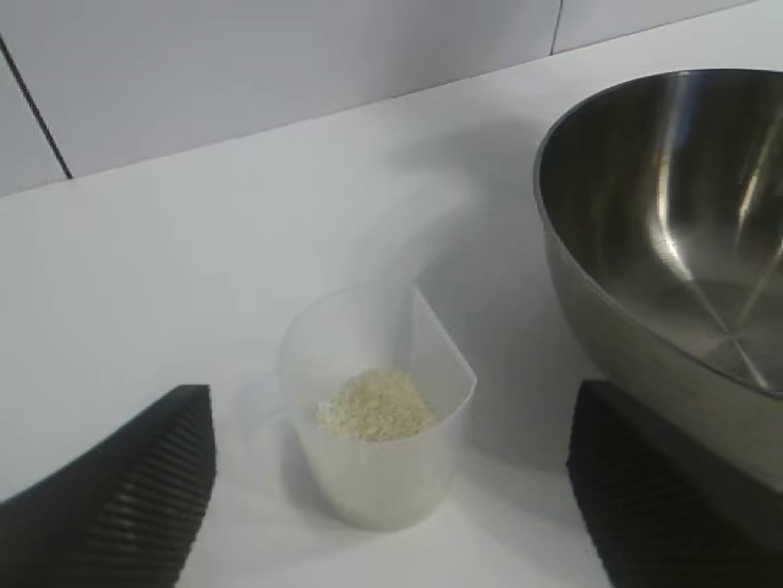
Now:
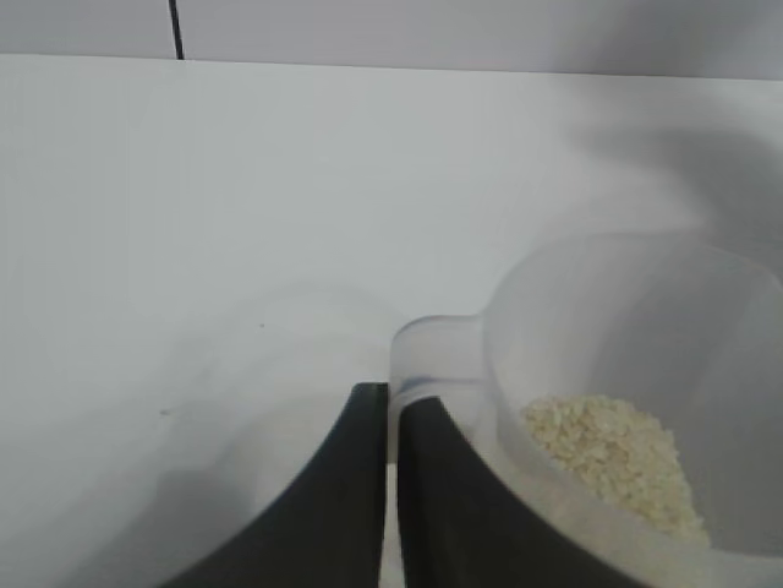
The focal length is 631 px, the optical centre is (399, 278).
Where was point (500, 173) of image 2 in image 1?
[325, 207]
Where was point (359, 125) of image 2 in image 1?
[216, 197]
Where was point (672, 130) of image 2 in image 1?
[450, 133]
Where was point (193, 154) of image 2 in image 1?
[98, 258]
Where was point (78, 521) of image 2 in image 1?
hidden
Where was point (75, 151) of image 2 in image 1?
[11, 281]
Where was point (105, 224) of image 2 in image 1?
[51, 329]
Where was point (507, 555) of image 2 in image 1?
on the gripper
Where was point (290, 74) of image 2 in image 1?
[155, 167]
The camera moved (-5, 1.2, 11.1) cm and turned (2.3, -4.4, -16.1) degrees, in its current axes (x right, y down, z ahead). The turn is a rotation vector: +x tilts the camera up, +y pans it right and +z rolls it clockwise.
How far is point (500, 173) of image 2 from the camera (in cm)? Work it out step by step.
Match in image 1: (325, 207)
Lens distortion: small
Corrected for the turn = (325, 207) rotated by (-2.3, 4.4, 16.1) degrees = (392, 222)
Parallax in x = 392 - 500 = -108 px
Pixels from centre = 392 - 399 = -7 px
Depth = (focal length × move right - pixels from centre × move ahead) / parallax = (631 × (-5) - (-7) × 11.1) / (-108) = (-3155 - (-77.7)) / (-108) = -3077.3 / (-108) = 28.5 cm
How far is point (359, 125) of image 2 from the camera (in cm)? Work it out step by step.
Match in image 1: (216, 197)
Lens distortion: small
Corrected for the turn = (216, 197) rotated by (-2.3, 4.4, 16.1) degrees = (293, 184)
Parallax in x = 293 - 359 = -66 px
Pixels from centre = 293 - 399 = -106 px
Depth = (focal length × move right - pixels from centre × move ahead) / parallax = (631 × (-5) - (-106) × 11.1) / (-66) = (-3155 - (-1176.6)) / (-66) = -1978.4 / (-66) = 30.0 cm
